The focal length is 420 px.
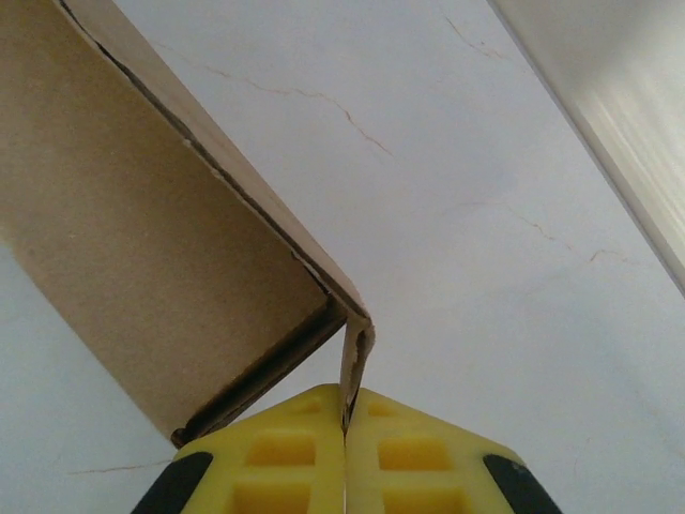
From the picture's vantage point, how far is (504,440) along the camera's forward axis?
294 mm

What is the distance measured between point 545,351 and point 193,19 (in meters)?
0.37

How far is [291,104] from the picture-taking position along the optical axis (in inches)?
12.39

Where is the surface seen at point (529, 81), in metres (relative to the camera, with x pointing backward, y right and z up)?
(-0.420, 0.190, 0.176)

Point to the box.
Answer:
(139, 225)

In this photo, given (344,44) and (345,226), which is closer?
(345,226)

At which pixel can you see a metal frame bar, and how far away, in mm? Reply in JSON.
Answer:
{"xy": [610, 118], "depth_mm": 421}

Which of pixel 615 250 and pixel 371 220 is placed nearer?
pixel 371 220

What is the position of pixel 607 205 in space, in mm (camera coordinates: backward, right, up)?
(-406, 260, 51)

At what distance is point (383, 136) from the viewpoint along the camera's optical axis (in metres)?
0.34

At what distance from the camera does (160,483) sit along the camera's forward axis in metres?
0.06

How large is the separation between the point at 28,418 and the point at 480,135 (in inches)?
14.81

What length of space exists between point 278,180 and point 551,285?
241 millimetres

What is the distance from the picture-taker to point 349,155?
31.9cm

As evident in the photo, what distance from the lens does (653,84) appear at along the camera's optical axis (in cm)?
38.1

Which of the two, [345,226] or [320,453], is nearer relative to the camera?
[320,453]

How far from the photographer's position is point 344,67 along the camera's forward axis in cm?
34.3

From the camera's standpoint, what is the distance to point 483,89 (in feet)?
1.29

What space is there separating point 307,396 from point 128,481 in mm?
186
